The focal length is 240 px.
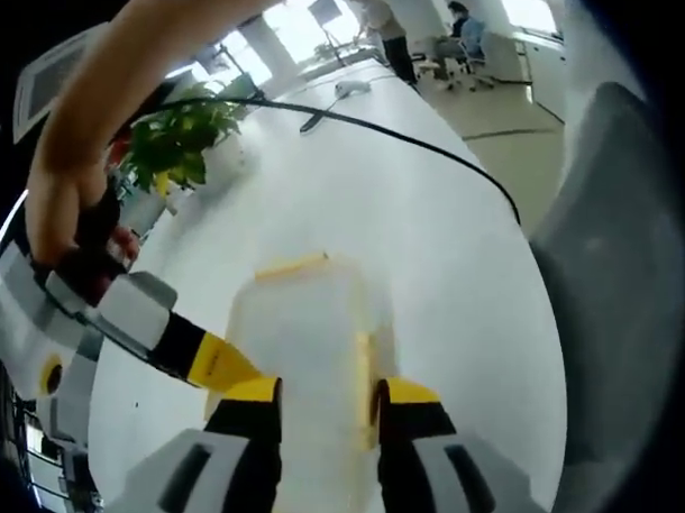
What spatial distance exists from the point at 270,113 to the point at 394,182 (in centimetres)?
108.1

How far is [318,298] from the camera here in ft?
0.78

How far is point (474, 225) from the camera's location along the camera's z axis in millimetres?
213

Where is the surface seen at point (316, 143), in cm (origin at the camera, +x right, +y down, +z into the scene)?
(-5.6, -25.3, 48.2)

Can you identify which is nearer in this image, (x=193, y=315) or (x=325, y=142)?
(x=193, y=315)

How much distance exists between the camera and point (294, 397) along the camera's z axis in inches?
7.17

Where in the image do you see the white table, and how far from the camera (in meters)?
(426, 252), 0.220 meters

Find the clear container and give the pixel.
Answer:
(300,373)

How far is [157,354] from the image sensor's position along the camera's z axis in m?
0.07

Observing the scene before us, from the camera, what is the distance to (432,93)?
227.9 centimetres

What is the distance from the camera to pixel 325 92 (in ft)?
2.71

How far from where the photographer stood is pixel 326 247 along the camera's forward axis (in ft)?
0.91

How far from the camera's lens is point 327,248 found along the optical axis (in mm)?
275

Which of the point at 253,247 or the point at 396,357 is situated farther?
the point at 253,247

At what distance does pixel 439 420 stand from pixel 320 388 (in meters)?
0.14

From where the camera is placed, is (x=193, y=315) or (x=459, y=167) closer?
(x=459, y=167)

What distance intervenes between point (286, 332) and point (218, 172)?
1.604 ft

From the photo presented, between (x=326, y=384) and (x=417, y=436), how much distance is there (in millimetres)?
136

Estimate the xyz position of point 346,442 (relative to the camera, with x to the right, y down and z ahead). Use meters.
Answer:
(0.005, 0.145, 0.143)
